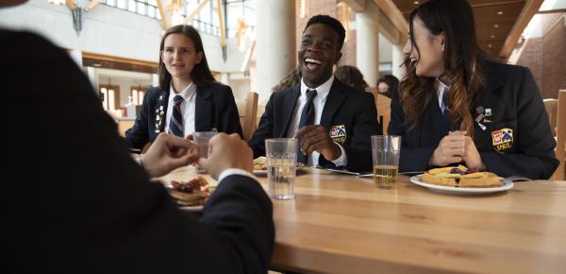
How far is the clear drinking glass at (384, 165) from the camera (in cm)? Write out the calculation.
Edges: (385, 135), (385, 188)
True span ≈ 15.6 cm
Span in the image = 188 - 135 = 53 px
Focal length ≈ 410 px
Distance from the camera = focal length · true span / span in the image = 410 · 15.6 / 53 = 120.7 cm
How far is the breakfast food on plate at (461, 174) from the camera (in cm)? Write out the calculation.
Edges: (420, 178), (502, 178)
True span ≈ 22.1 cm
Span in the image = 502 - 420 = 82 px
Distance from the camera = focal length · true span / span in the image = 410 · 22.1 / 82 = 110.5 cm
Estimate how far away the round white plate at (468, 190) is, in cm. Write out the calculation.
Edges: (410, 181), (514, 185)
True span ≈ 27.1 cm
Span in the image = √((514 - 410)² + (185 - 181)²) = 104 px
Distance from the camera = focal length · true span / span in the image = 410 · 27.1 / 104 = 106.8 cm
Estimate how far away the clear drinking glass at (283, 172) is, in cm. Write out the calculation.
Edges: (281, 138), (281, 199)
True span ≈ 16.2 cm
Span in the image = 199 - 138 = 61 px
Distance from the camera = focal length · true span / span in the image = 410 · 16.2 / 61 = 108.9 cm
